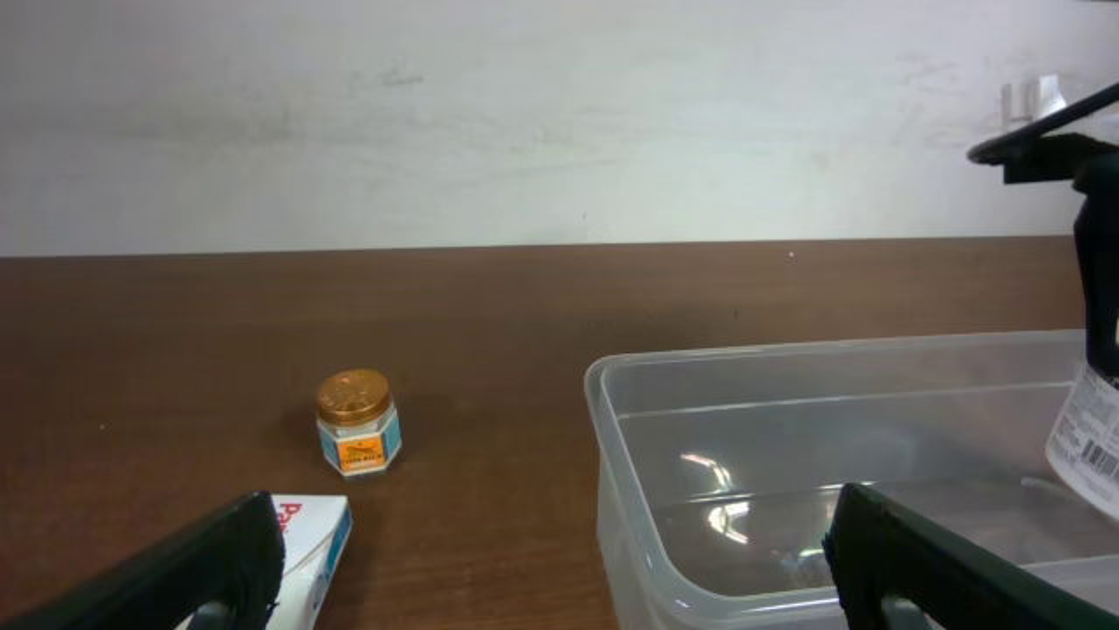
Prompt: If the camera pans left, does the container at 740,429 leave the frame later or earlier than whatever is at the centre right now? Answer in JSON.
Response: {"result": "earlier"}

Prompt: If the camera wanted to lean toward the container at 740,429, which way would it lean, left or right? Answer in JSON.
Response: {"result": "right"}

